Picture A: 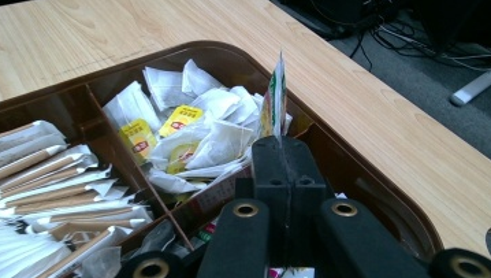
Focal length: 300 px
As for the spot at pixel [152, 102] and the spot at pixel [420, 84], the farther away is the spot at pixel [420, 84].
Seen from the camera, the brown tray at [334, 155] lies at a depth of 223 mm.
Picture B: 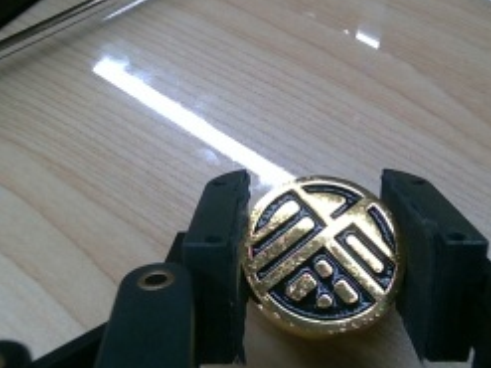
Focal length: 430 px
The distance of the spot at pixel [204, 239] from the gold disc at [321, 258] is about 21 mm.
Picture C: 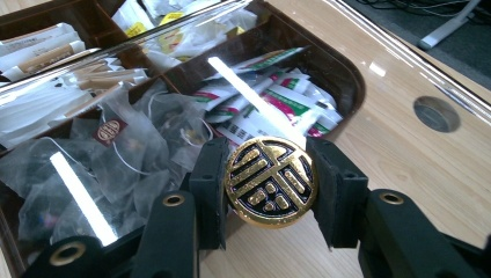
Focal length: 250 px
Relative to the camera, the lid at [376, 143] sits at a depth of 245 mm.
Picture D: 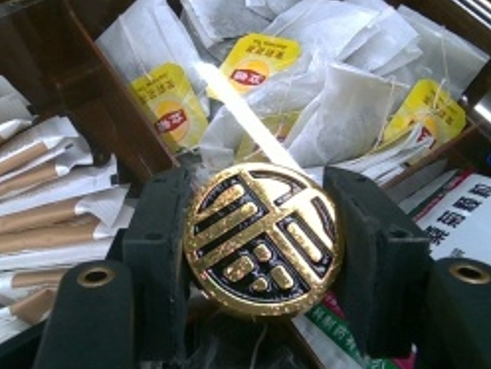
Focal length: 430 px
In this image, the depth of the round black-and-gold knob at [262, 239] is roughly 87 mm.
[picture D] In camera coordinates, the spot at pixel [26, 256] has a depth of 116 mm.
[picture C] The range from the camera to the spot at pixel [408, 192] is 222 mm.
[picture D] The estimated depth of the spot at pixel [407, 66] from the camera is 166 mm.
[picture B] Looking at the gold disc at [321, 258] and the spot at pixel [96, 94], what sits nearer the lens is the gold disc at [321, 258].
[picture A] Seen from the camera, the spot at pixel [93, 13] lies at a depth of 381 mm.
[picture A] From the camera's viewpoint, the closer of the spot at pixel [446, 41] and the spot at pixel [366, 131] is the spot at pixel [366, 131].
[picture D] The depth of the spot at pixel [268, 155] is 143 mm.
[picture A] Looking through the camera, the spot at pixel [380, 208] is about 208 mm away.
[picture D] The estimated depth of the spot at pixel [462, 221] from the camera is 143 mm.
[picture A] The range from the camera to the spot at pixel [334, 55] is 384 mm.
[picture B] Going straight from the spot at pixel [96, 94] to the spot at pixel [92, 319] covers 73 mm.
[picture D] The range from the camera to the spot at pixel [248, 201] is 91 mm.
